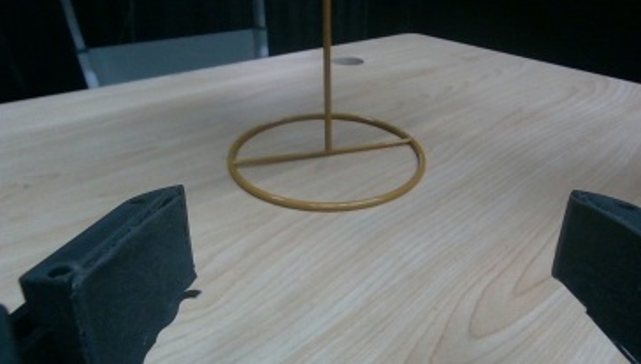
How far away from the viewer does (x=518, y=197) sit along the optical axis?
26.4cm

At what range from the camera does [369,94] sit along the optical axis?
452 mm

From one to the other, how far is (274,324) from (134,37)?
195.1 centimetres

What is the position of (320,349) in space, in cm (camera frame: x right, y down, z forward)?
(0.0, 7.3, 16.6)

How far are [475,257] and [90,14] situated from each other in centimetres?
190.7

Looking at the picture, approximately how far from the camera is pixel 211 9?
196.1 cm

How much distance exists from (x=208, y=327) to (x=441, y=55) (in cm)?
57.0

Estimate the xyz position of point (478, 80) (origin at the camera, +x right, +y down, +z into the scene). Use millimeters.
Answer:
(210, -135, 499)

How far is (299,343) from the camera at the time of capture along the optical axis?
0.552 feet

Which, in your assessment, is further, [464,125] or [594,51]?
[594,51]

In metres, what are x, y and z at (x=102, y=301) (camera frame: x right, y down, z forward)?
(-0.035, 0.019, 0.062)

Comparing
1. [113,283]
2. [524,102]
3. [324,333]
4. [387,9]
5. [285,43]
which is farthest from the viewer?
[285,43]

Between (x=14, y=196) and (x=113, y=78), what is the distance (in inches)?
60.88

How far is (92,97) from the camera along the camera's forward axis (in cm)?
43.7

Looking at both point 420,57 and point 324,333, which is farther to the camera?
point 420,57

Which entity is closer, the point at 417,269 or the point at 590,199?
the point at 590,199

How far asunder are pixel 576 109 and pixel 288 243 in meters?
0.374

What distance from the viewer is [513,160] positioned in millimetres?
311

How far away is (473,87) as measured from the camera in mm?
475

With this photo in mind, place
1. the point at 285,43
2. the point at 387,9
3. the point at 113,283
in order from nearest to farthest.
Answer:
the point at 113,283
the point at 387,9
the point at 285,43

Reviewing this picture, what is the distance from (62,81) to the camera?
1.566m

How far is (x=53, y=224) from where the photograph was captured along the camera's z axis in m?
0.244

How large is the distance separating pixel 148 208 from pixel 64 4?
1.691 m
